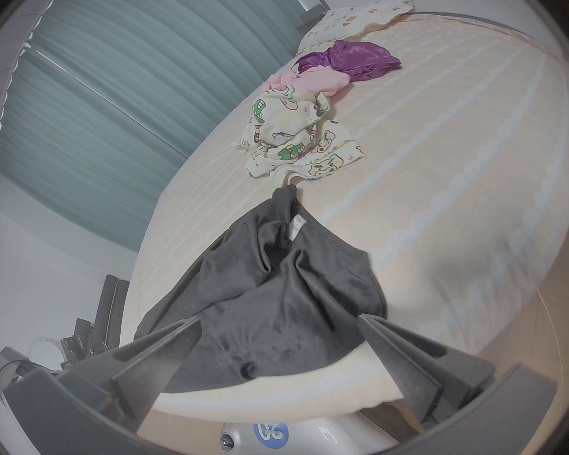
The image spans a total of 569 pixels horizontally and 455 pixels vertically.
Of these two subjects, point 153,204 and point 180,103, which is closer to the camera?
point 180,103

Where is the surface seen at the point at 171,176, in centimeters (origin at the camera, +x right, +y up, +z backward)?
(-116.0, 54.0, -153.3)

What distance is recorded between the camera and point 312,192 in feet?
0.758

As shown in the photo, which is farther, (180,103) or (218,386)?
(180,103)

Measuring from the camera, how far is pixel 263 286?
178mm

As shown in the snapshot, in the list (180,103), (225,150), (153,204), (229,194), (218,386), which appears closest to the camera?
(218,386)

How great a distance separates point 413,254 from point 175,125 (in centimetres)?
178.5

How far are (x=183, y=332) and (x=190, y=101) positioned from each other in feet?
5.607

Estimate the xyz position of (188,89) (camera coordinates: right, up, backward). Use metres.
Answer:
(-0.763, 1.147, -1.063)

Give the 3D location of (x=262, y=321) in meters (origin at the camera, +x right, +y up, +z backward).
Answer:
(-0.021, -0.093, -0.157)

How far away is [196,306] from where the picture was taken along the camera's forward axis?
238 millimetres

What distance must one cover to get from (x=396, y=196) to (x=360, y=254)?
0.072 m

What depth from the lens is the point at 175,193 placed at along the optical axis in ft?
2.668

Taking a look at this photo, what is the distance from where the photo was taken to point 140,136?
3.776 feet

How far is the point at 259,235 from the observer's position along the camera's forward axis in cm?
20.1

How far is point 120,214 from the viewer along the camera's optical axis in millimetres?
1555

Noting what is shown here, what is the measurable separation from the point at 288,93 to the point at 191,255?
0.386m

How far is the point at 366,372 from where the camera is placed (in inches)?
4.11

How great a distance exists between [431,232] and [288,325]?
15.0 cm

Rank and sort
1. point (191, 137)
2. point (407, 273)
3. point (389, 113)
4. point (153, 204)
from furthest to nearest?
point (153, 204), point (191, 137), point (389, 113), point (407, 273)

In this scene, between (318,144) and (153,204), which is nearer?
(318,144)

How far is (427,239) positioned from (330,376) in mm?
143

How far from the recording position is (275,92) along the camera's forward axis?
257mm
